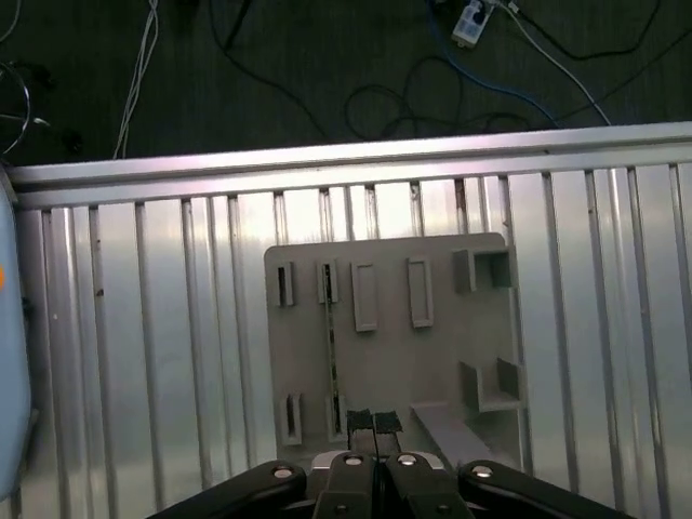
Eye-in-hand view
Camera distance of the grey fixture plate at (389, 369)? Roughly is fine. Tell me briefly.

The camera sees the grey fixture plate at (389, 369) at a depth of 0.36 m.

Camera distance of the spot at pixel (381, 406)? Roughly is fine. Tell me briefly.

The camera sees the spot at pixel (381, 406) at a depth of 0.36 m.

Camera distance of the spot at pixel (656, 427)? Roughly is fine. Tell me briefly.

The camera sees the spot at pixel (656, 427) at a depth of 0.38 m.

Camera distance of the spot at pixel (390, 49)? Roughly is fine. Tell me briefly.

The camera sees the spot at pixel (390, 49) at a depth of 1.22 m.

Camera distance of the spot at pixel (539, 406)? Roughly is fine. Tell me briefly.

The camera sees the spot at pixel (539, 406) at a depth of 0.37 m.

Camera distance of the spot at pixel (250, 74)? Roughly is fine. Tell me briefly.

The camera sees the spot at pixel (250, 74) at a depth of 1.21 m.

